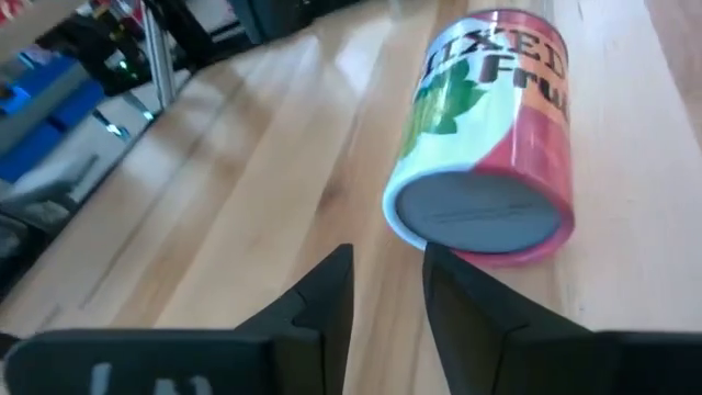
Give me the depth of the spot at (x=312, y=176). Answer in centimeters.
24.3 centimeters
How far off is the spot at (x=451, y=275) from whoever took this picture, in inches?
3.1 inches
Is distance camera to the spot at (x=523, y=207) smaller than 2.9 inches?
No
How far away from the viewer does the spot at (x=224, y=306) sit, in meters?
0.202 meters
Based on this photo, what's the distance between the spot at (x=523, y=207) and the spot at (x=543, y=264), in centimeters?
4.3 centimeters
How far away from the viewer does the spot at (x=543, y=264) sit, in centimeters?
13.8 centimeters
